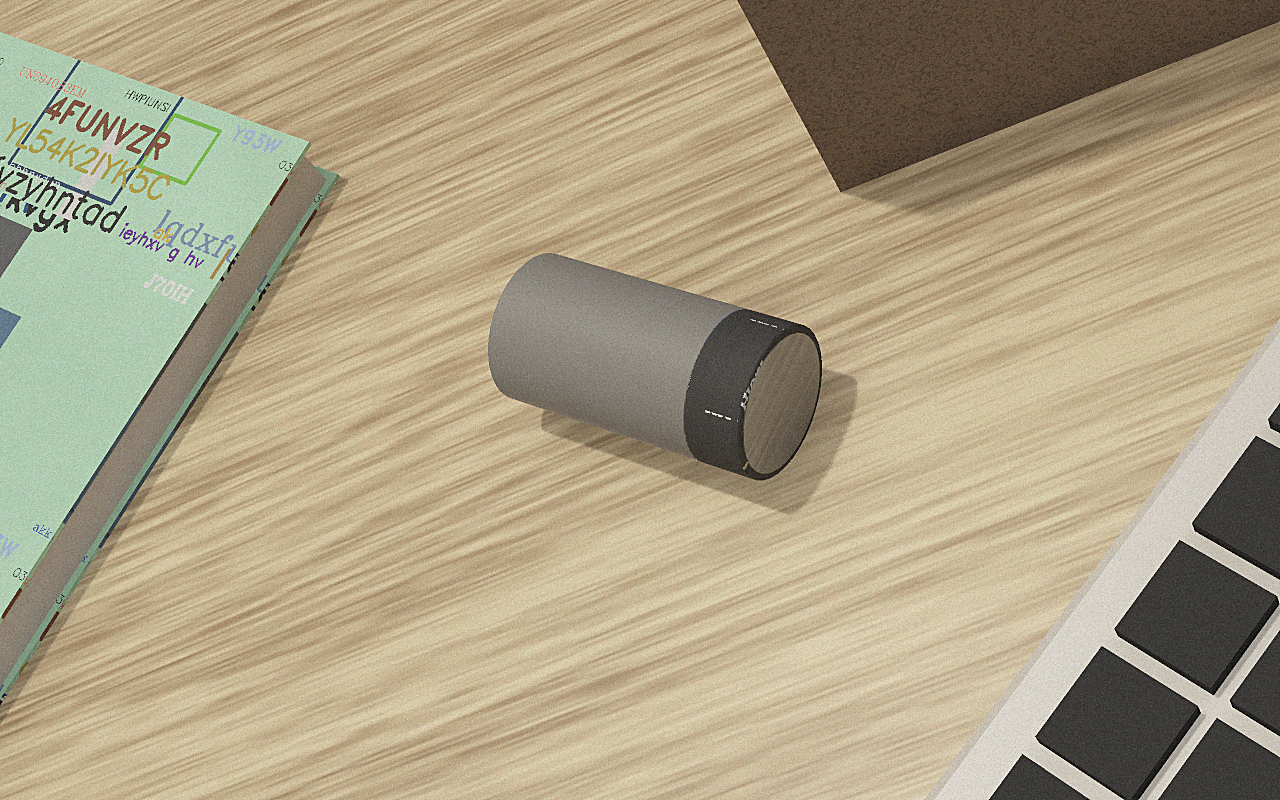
please estimate depth for the spot at pixel [401, 466]
Tell me briefly.
Looks like 0.380 m.
distance from camera to the battery at [656, 364]? Tell me briefly.
The camera is 0.339 m from the battery at [656, 364].
So how far is the spot at pixel [1109, 753] from the battery at [656, 364]? Tell me briefly.
Around 0.094 m.
How far off is the spot at pixel [1073, 150] from whoever took this picture? Tell me briefly.
That's 0.359 m.
camera to the spot at pixel [1133, 756] longer than camera to the spot at pixel [1039, 375]? Write 1 for yes and 0 for no.
0
